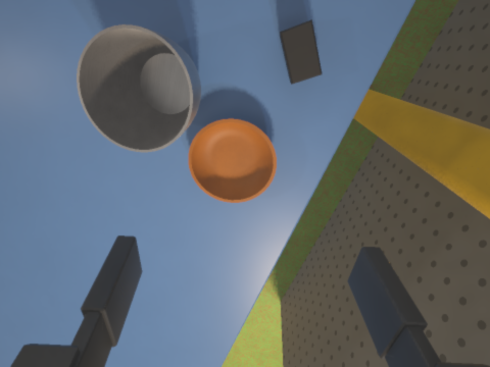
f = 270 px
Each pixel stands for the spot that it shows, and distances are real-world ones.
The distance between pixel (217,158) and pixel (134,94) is 9.5 cm.
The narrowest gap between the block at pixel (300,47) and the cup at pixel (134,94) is 6.6 cm.
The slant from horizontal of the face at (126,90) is 72 degrees.
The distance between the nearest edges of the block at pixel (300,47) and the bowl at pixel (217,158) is 4.2 cm.
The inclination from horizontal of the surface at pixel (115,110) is 81 degrees.
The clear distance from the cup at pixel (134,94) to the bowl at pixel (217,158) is 1.4 cm.
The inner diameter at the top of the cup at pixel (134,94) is 7.8 cm.
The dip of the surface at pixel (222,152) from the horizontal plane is 0 degrees.
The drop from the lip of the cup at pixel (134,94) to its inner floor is 6.7 cm.
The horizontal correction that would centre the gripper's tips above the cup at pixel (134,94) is 10.2 cm.
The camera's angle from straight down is 25 degrees.
